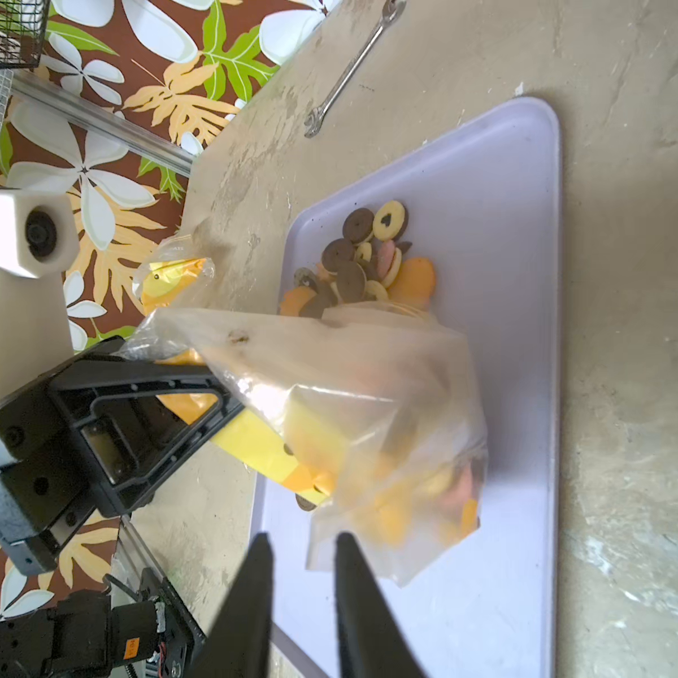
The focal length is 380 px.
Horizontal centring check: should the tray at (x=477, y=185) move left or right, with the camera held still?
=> left
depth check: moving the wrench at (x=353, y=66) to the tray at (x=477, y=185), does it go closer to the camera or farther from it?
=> closer
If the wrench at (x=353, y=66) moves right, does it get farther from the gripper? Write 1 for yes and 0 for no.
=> 1
